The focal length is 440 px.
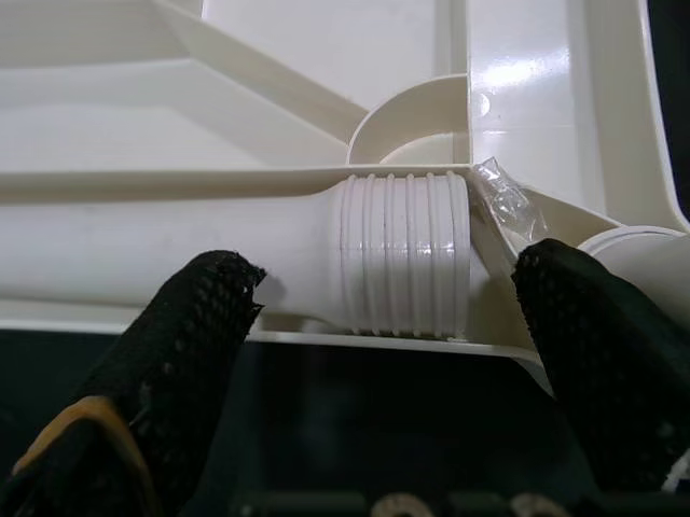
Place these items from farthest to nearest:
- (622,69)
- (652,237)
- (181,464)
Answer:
(622,69) > (652,237) > (181,464)

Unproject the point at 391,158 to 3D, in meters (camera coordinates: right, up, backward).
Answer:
(0.014, 0.027, -0.128)

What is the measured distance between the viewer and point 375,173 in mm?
108

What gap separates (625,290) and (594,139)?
3.13 inches

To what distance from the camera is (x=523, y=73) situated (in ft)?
0.46

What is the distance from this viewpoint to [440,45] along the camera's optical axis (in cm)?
14.3

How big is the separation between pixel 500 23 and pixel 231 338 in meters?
0.13

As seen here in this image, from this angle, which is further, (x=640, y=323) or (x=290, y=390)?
(x=290, y=390)

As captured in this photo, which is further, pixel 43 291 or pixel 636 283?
pixel 43 291

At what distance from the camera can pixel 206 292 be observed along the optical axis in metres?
0.08

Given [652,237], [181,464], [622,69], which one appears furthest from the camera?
[622,69]

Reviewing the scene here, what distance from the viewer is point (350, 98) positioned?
0.455 feet

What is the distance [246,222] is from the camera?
0.11m

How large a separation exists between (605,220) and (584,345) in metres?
0.04

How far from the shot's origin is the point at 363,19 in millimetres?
152

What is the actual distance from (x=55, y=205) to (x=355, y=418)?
109 millimetres

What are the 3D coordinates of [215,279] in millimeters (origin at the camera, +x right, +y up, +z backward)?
(-25, -6, -83)

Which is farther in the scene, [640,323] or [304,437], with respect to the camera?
[304,437]

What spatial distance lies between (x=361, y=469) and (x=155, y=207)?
98 mm

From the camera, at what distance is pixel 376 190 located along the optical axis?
10.0cm

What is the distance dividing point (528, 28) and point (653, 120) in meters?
0.05

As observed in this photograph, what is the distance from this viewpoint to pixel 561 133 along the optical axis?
0.438ft

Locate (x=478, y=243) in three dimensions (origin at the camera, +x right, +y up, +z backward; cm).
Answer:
(3.5, 0.2, -11.4)
